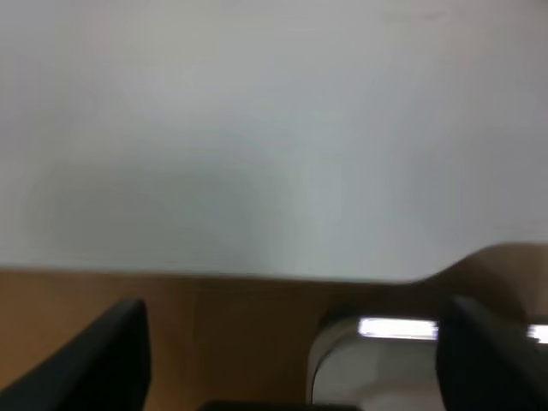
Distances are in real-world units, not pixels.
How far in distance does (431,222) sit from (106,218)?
18.9 centimetres

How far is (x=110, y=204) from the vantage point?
309 mm

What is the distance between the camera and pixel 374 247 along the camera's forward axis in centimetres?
30.2

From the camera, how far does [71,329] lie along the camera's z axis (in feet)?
1.09

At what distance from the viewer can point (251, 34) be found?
0.965 feet

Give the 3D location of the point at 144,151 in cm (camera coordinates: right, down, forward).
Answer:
(-7.5, -3.0, 30.5)

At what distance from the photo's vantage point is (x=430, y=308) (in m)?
0.32

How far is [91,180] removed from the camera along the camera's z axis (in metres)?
0.31

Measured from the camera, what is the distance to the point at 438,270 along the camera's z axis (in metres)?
0.31

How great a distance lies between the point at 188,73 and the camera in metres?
0.30

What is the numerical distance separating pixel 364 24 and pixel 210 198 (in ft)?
0.43

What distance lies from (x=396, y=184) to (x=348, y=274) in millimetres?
60

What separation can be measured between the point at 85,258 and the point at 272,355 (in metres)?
0.13

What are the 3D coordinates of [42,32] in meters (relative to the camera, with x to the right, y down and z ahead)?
(-0.132, -0.097, 0.300)

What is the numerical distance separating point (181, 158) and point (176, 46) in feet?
0.21

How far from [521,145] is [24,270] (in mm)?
302

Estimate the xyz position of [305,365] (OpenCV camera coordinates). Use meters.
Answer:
(0.020, 0.101, 0.325)

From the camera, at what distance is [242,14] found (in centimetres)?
29.3
